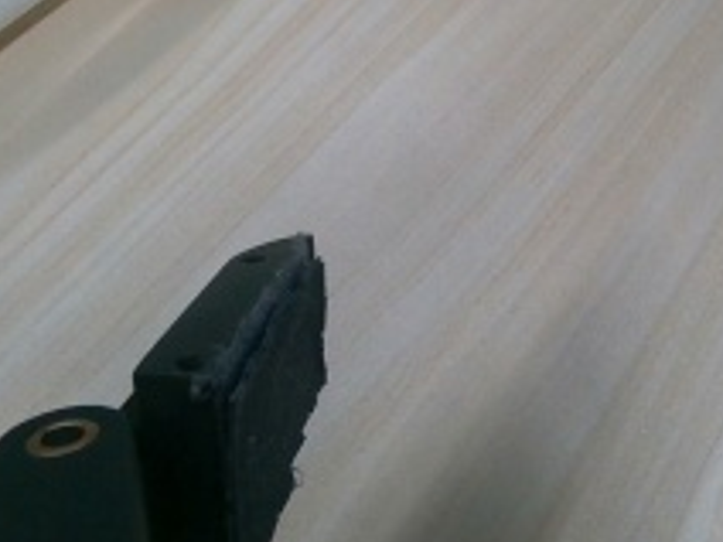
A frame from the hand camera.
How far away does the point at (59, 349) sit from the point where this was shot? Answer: about 15.3 cm
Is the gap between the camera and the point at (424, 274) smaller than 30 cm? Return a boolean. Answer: true
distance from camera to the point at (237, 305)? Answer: about 8.3 cm
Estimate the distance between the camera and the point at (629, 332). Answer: about 15.0 cm
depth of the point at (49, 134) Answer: about 17.4 cm
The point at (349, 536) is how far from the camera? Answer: about 13.6 cm
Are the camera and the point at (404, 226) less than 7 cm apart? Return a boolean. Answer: false
